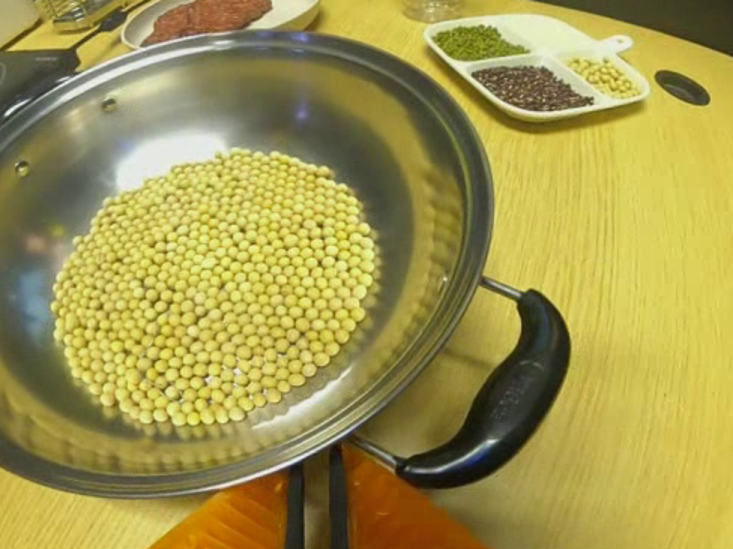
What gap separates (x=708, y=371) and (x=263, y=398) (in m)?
0.214

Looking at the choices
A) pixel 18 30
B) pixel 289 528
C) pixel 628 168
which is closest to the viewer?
pixel 289 528

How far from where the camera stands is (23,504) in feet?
0.520

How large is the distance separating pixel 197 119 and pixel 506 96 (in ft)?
0.682

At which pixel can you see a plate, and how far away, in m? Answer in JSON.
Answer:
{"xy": [218, 8], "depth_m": 0.405}

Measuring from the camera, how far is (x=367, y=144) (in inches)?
8.64

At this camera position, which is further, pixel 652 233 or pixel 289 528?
pixel 652 233

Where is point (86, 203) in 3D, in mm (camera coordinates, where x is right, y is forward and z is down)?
(-156, 234, -45)

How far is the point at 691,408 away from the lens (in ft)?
0.603

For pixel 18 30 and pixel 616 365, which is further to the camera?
pixel 18 30

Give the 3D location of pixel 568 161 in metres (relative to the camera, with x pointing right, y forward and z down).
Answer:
(0.133, 0.286, -0.081)

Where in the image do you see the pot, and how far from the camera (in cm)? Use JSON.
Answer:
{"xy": [197, 263], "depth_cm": 21.7}

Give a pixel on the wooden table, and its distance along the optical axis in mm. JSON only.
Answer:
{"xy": [694, 338], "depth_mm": 206}

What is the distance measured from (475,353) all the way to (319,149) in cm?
13.8

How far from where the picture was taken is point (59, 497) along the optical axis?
0.537 ft

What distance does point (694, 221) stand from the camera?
25.1 cm

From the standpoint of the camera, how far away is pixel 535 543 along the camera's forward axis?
0.511 feet

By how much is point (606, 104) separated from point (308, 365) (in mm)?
291

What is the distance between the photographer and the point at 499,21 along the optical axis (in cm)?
38.0

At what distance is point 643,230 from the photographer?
24.9 cm
